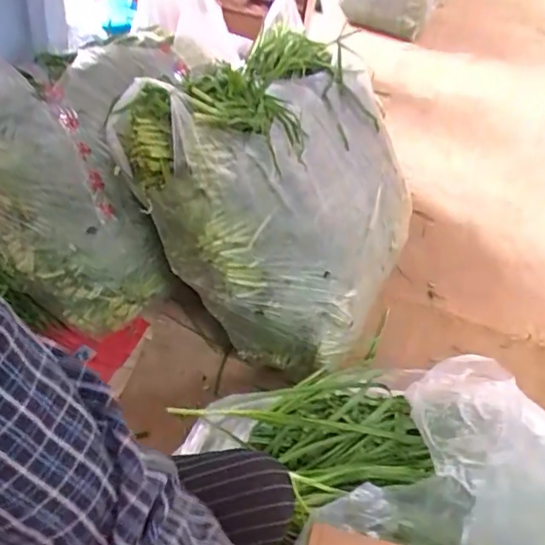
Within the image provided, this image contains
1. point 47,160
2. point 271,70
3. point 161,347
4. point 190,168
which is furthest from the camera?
point 161,347

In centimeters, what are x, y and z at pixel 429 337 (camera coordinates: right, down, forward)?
(40.0, 16.7, 133.8)

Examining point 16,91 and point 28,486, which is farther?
point 16,91

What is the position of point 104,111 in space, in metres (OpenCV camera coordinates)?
(-0.289, -0.276, 0.902)

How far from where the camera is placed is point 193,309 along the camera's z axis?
1.157 metres

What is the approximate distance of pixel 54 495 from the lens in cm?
27.5

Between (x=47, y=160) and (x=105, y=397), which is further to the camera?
(x=47, y=160)

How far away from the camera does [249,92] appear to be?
0.821m

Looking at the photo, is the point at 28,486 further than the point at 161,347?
No

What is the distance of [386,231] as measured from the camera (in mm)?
1063

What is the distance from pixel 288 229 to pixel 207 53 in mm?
423

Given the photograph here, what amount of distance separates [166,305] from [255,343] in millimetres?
273

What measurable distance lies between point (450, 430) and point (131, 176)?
61.5 cm

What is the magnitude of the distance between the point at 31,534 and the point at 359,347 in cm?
94.8

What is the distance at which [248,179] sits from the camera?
85.0 cm

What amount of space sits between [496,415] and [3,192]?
0.843 m

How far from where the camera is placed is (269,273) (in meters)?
0.913

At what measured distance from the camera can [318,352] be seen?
1.003m

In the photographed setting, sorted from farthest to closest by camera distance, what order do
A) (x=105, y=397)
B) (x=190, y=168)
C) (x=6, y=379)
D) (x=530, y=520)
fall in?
1. (x=190, y=168)
2. (x=530, y=520)
3. (x=105, y=397)
4. (x=6, y=379)

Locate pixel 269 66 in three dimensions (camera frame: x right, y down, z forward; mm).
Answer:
(-5, -381, 974)

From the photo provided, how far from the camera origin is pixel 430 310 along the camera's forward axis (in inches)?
53.31

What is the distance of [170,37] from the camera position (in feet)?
3.331

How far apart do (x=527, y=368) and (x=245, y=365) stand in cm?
64.8
